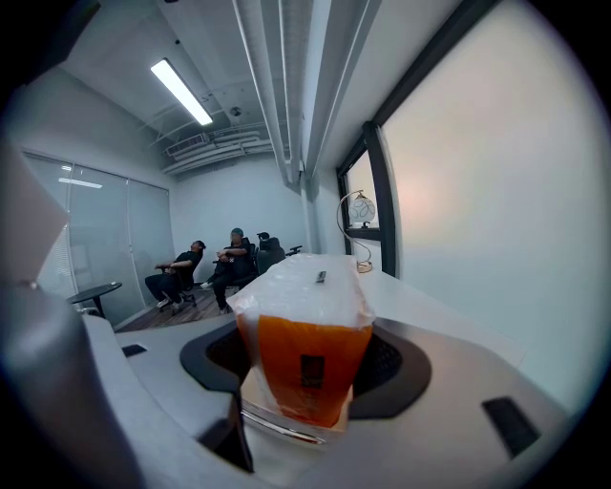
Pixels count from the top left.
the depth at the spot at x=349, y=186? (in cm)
about 162.1 centimeters
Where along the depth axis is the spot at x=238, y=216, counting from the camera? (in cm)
about 277.8 centimeters
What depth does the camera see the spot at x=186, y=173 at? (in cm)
about 260.6 centimeters
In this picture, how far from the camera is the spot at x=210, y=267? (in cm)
about 280.7 centimeters
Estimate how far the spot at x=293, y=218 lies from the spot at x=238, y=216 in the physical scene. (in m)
about 1.144 meters
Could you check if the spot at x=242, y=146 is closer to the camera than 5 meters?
yes
